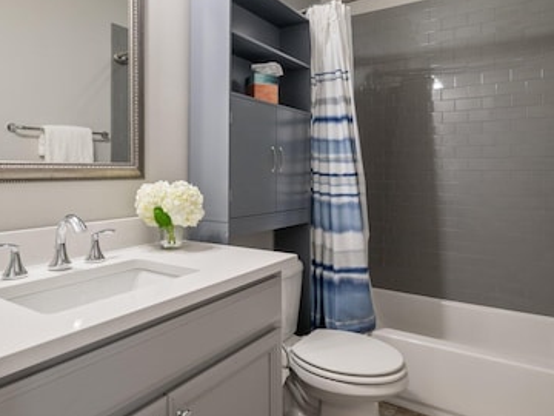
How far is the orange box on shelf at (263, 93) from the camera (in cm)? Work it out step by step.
Opposite edges: (247, 92), (279, 94)
Actual size ≈ 14.2 cm
Size in pixels = √((279 − 247)² + (94 − 92)²) = 32 px
Focal length ≈ 400 px
Distance = focal length × actual size ÷ size in pixels = 400 × 14.2 ÷ 32 = 177.5 cm
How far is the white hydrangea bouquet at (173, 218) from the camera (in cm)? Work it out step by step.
Opposite edges: (135, 211), (204, 211)
Actual size ≈ 23.1 cm
Size in pixels = 204 − 135 = 69 px
Distance = focal length × actual size ÷ size in pixels = 400 × 23.1 ÷ 69 = 133.9 cm
